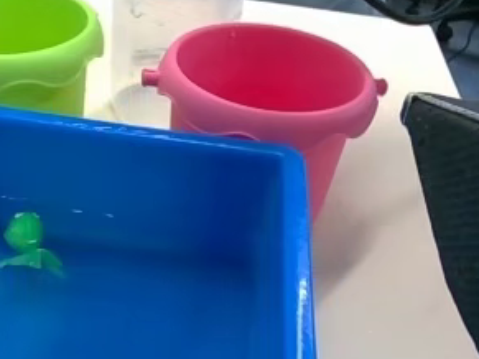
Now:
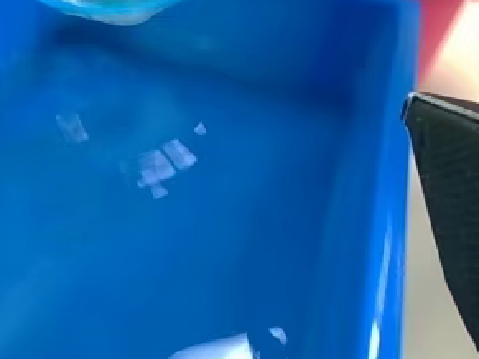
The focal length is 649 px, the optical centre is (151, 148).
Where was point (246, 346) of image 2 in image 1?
out of view
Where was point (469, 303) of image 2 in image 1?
on the gripper
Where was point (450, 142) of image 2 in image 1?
on the gripper
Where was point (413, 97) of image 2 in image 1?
on the gripper
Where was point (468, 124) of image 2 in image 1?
on the gripper
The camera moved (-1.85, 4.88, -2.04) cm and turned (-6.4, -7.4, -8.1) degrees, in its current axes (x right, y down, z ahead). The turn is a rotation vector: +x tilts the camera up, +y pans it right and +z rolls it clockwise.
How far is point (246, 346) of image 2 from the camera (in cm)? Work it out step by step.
Match in image 1: out of view, so can't triangulate
Estimated depth ~ 20.1 cm
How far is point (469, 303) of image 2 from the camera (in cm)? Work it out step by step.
Match in image 1: it moves with the camera, so can't triangulate
Estimated depth ~ 8.0 cm
